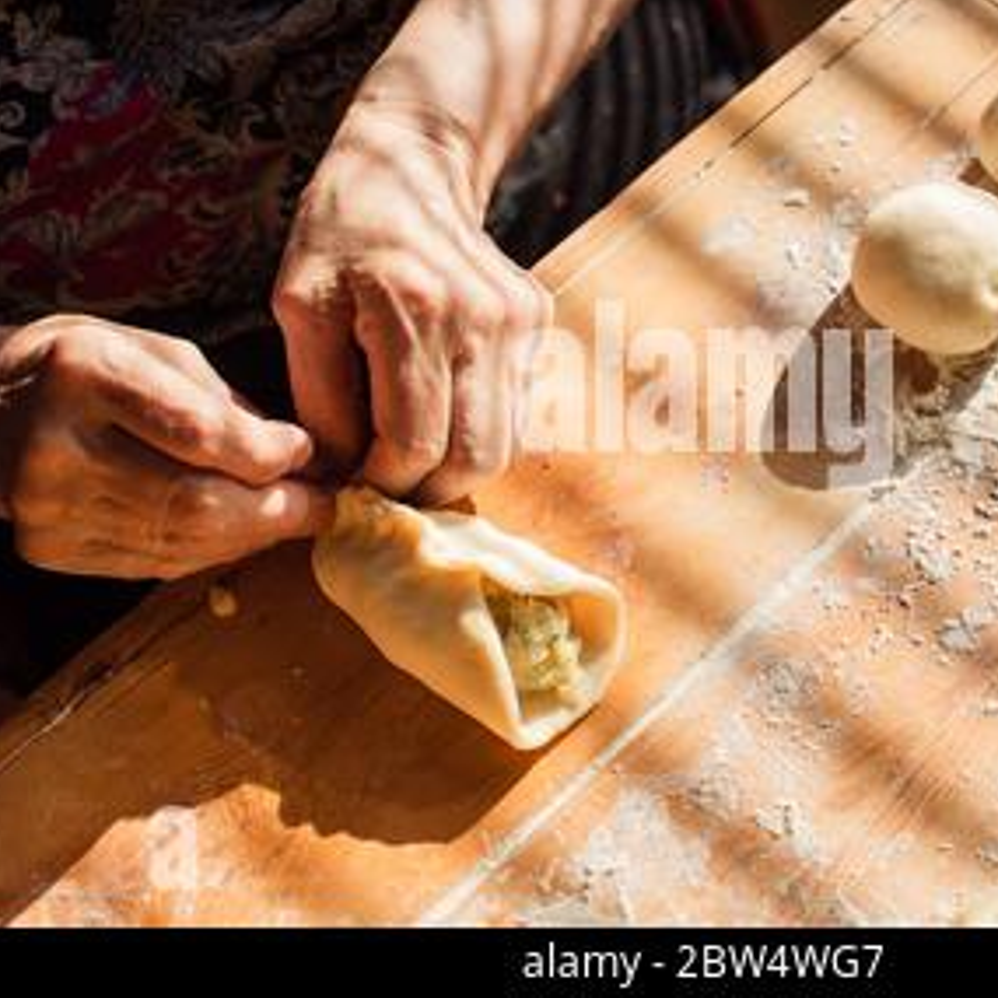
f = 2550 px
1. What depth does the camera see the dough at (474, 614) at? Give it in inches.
32.0 in
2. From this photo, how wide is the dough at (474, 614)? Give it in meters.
0.054 m
